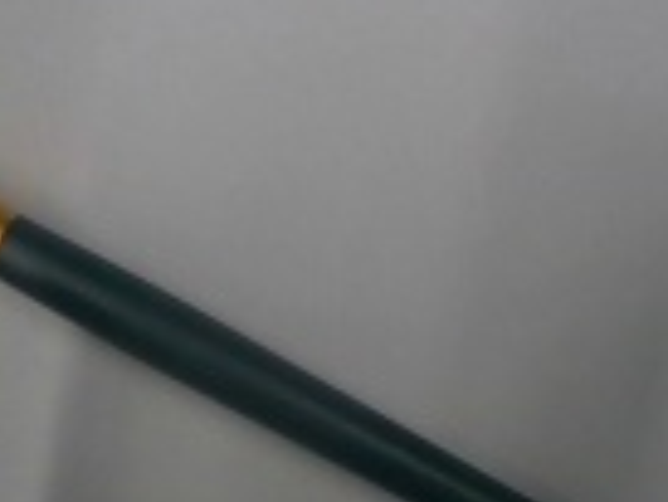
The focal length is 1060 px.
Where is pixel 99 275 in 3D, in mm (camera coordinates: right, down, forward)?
(-26, 3, 118)

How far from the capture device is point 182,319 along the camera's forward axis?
118mm

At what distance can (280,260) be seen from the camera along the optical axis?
12.2cm

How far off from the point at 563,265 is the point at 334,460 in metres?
0.03

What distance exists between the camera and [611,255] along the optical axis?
122 millimetres

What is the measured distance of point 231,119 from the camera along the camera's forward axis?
0.398ft

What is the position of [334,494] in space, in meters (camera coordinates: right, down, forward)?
(0.000, 0.028, 0.122)

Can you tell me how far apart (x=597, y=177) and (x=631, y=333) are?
18 millimetres

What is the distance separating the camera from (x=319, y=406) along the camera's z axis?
118 millimetres

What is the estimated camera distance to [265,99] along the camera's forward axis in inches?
4.78

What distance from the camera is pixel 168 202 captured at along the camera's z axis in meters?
0.12

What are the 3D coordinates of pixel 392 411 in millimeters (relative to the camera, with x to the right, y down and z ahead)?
(7, 19, 122)

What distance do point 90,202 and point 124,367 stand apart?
0.064 ft

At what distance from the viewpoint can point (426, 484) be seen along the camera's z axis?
0.392 feet

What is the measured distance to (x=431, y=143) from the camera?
122 millimetres

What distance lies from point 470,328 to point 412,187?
0.02 meters

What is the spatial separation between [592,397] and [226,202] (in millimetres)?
48

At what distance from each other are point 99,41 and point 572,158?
55mm
